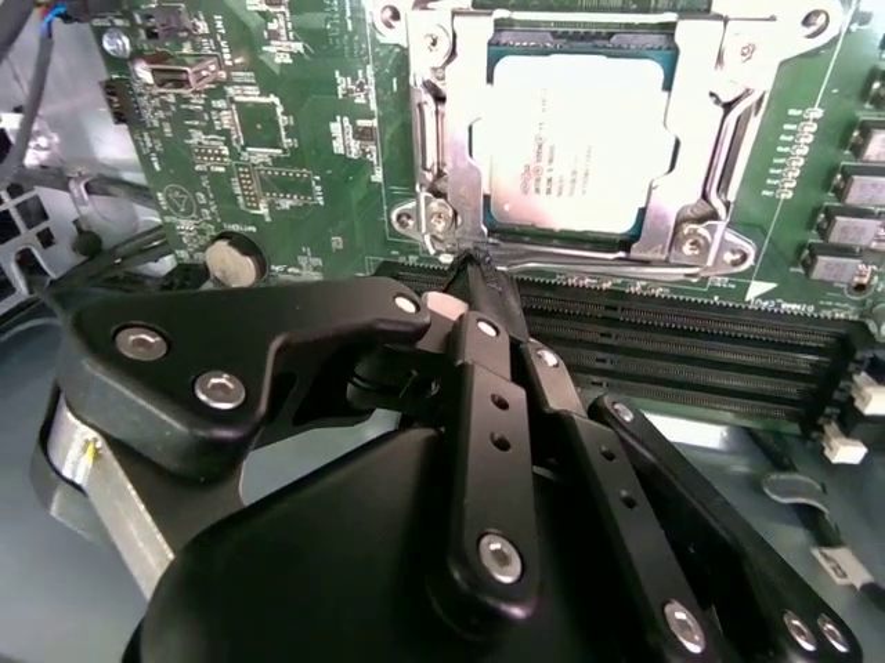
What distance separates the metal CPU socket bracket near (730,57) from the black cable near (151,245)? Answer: Roughly 21.2 cm
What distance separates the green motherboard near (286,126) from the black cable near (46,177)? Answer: Roughly 12.1 cm
